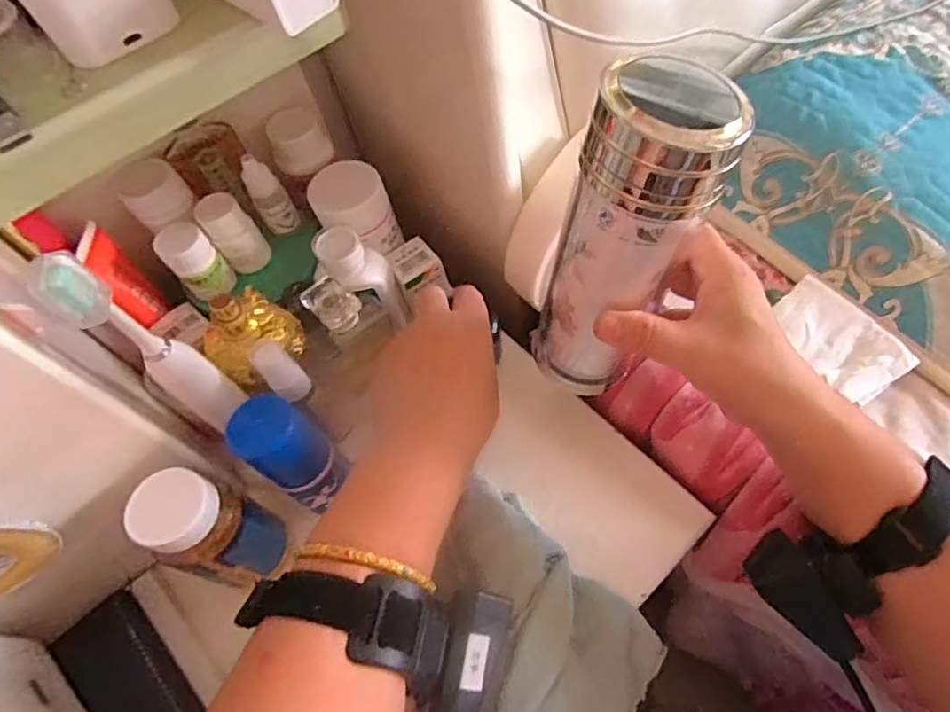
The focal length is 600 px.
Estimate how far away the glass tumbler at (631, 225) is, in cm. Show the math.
Edge pixels: (695, 62), (558, 380)
Physical size ≈ 17.4 cm
Apparent size = √((695 - 558)² + (380 - 62)²) = 346 px
Depth = focal length · physical size / apparent size = 600 · 17.4 / 346 = 30.2 cm
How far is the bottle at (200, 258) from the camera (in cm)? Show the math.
Edge pixels: (166, 225), (224, 295)
Physical size ≈ 5.7 cm
Apparent size = √((224 - 166)² + (295 - 225)²) = 91 px
Depth = focal length · physical size / apparent size = 600 · 5.7 / 91 = 37.6 cm
